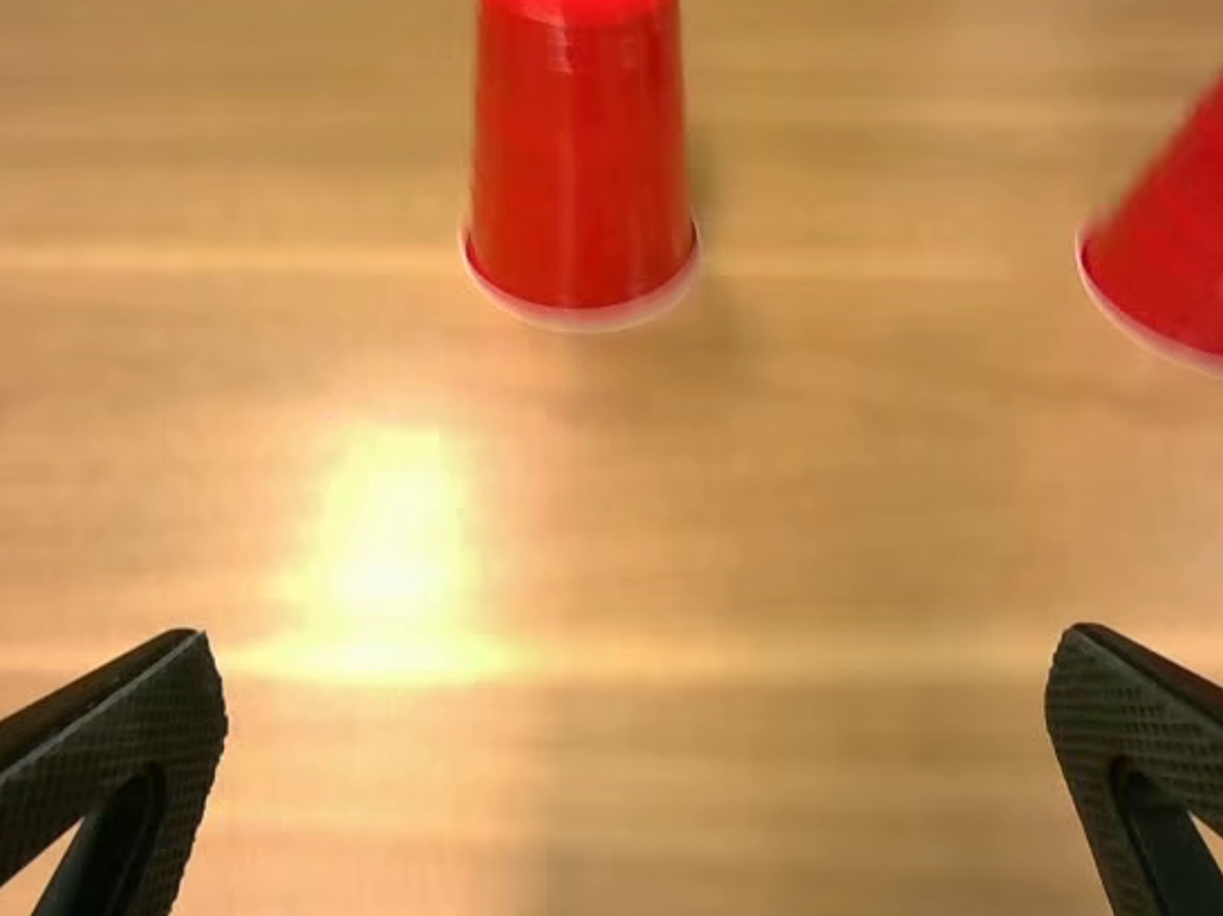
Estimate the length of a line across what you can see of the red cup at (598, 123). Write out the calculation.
Actual span ≈ 7.0 cm
Edge pixels: (475, 123), (682, 123)
Span in pixels = 682 − 475 = 207 px
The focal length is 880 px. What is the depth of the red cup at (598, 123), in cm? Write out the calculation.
Depth = focal length × actual span / span in pixels = 880 × 7.0 / 207 = 29.8 cm
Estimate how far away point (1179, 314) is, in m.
0.325
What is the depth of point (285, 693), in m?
0.240
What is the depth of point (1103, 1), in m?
0.511
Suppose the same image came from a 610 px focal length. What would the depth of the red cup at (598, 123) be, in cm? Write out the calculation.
Depth = focal length × actual span / span in pixels = 610 × 7.0 / 207 = 20.6 cm
